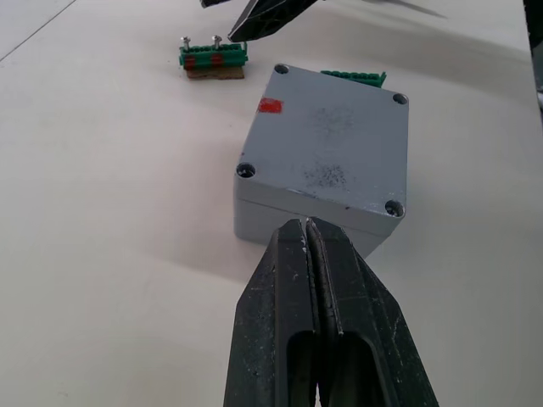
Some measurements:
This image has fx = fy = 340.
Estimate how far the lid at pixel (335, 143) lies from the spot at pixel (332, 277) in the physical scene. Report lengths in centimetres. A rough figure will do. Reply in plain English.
The distance of the spot at pixel (332, 277) from the lid at pixel (335, 143) is about 8 cm.
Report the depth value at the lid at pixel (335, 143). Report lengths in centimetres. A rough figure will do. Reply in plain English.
The lid at pixel (335, 143) lies at roughly 13 cm from the camera.
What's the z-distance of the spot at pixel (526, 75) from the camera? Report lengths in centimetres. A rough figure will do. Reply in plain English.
The spot at pixel (526, 75) lies at roughly 26 cm from the camera.
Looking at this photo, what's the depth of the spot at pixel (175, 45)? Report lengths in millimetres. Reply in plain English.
From the viewpoint of this photo, the spot at pixel (175, 45) is 230 mm away.
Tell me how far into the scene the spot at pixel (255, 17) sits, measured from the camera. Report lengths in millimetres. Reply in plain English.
The spot at pixel (255, 17) has a depth from the camera of 175 mm.
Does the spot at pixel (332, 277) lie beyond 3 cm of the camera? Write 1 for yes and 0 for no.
1
